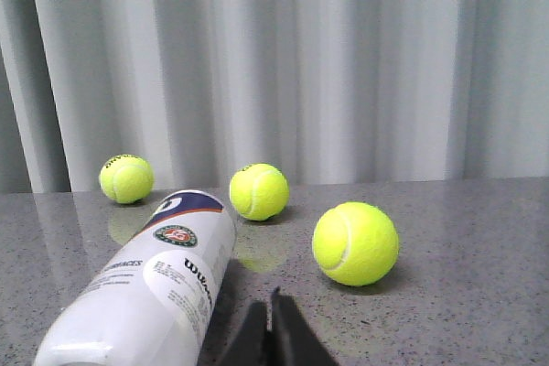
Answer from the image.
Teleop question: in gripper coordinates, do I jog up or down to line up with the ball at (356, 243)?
Down

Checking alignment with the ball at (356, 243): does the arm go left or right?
Right

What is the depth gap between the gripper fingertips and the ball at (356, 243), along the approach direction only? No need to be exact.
201mm

